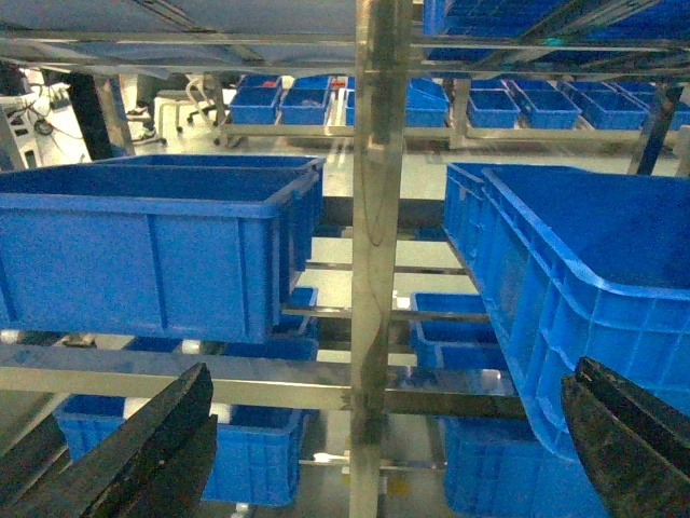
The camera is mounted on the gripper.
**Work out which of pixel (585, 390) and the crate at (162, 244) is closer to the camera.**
Pixel (585, 390)

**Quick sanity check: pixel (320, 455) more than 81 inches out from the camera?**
No

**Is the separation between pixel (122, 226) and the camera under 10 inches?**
No

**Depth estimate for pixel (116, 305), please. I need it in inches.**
20.2 inches

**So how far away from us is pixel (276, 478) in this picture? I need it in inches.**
29.4 inches

